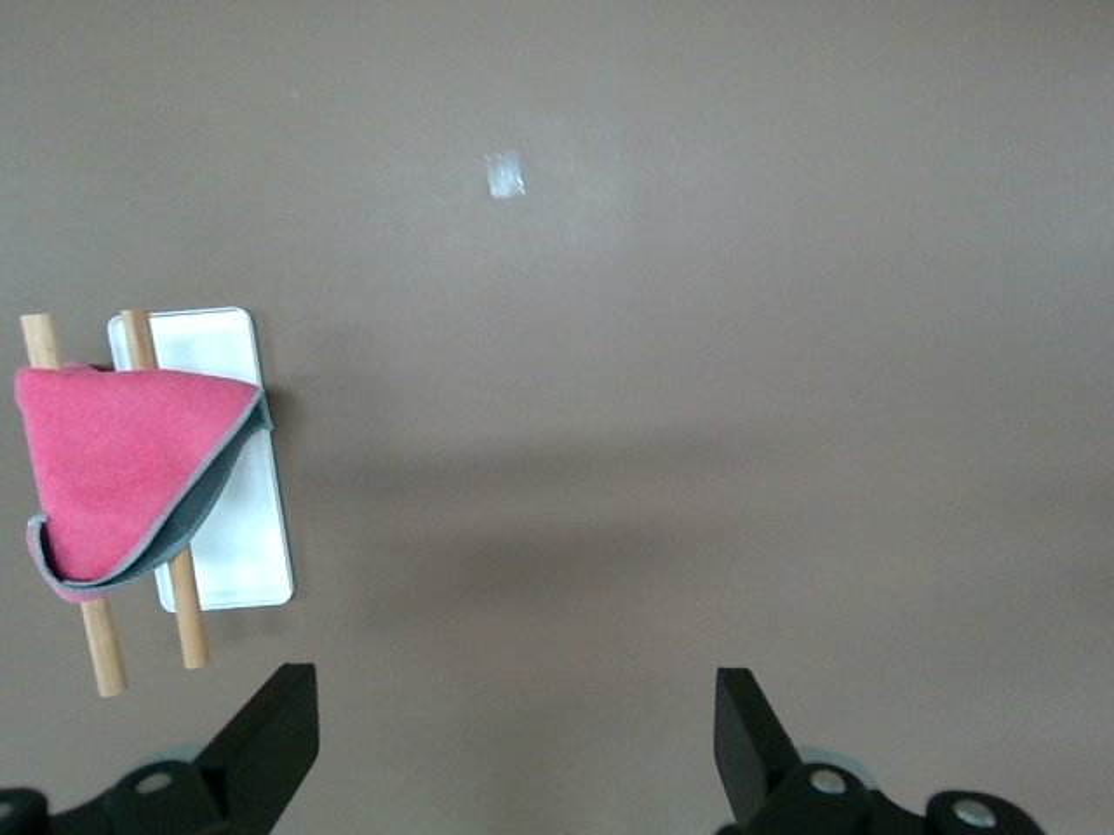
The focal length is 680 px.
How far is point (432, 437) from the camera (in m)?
0.539
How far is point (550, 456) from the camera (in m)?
0.545
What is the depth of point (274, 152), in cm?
49.9
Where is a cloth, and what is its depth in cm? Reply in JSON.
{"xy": [131, 461], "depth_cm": 41.2}
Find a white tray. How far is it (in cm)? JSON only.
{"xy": [237, 540], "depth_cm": 54.1}
